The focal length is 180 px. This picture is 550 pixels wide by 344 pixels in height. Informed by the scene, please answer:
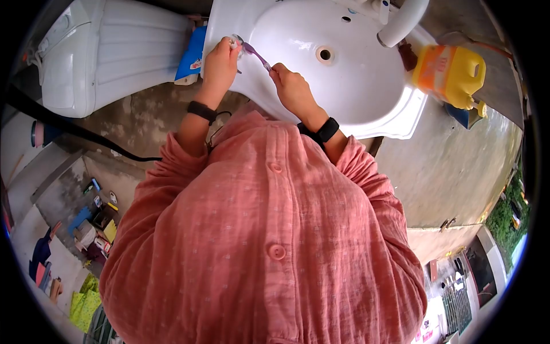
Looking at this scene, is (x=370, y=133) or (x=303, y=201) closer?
(x=303, y=201)

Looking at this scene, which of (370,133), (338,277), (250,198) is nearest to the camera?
(338,277)

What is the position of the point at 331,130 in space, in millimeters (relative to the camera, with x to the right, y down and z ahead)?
(113, -54, 298)

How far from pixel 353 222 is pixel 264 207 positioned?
0.10 meters

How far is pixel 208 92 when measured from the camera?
291 mm

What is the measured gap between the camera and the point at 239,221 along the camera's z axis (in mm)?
154

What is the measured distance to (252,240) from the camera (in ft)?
0.48

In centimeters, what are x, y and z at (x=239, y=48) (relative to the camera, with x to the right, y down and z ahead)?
(-5.5, -21.8, 28.7)

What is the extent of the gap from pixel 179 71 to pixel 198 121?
1.991ft

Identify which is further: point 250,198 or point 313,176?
point 313,176

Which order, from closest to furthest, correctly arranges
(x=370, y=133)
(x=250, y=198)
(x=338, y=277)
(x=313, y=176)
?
(x=338, y=277) < (x=250, y=198) < (x=313, y=176) < (x=370, y=133)

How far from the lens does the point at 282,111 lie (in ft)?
1.34

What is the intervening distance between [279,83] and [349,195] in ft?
0.79

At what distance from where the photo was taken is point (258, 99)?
394 mm

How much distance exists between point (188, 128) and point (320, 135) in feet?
0.78

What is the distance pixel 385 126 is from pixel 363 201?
1.099 ft

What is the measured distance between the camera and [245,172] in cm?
18.5

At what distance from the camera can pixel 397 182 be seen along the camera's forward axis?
1.25m

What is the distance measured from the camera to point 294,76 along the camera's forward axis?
30.0 centimetres

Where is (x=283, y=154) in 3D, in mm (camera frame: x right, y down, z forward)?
(19, -9, 221)

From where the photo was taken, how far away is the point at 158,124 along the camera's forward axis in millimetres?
1234

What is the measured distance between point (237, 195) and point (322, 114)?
0.23 m
